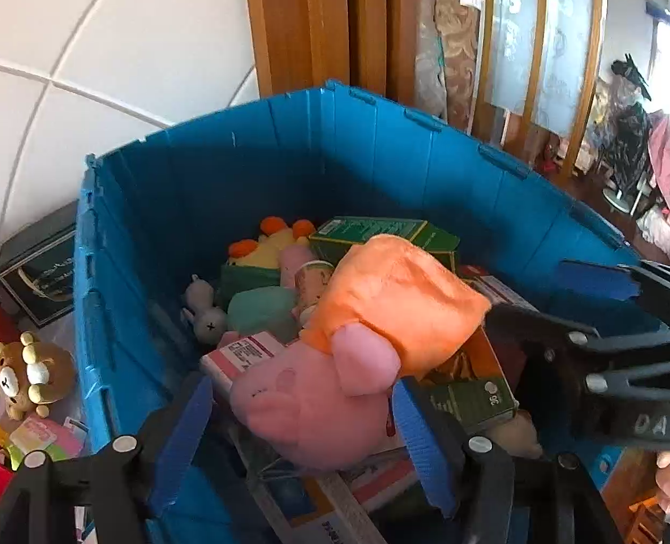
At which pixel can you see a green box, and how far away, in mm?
(369, 226), 381 mm

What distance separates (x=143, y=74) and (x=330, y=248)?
54.0 cm

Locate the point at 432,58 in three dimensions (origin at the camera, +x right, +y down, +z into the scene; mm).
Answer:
(320, -660, 839)

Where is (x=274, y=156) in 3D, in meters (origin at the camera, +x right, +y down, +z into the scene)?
(-0.095, -0.188, 0.509)

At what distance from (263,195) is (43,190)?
1.546 feet

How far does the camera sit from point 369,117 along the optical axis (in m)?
0.430

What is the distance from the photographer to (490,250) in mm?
347

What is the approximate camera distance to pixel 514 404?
0.186m

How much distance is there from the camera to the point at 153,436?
6.9 cm

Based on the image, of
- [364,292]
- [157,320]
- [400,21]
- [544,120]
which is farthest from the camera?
[544,120]

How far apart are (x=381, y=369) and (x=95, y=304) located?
0.176 meters

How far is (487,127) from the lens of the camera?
1224mm

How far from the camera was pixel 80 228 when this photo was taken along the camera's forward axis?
213mm

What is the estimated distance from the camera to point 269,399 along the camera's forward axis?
0.597 ft

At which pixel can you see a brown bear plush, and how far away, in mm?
(30, 372), 317 mm

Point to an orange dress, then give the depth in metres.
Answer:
(399, 297), 0.201 metres

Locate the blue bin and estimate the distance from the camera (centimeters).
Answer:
(246, 171), 49.6 centimeters

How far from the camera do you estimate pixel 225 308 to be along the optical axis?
0.478m

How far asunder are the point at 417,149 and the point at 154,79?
545 millimetres

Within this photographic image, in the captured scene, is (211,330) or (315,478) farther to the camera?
(211,330)

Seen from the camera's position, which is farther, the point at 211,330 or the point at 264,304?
the point at 211,330
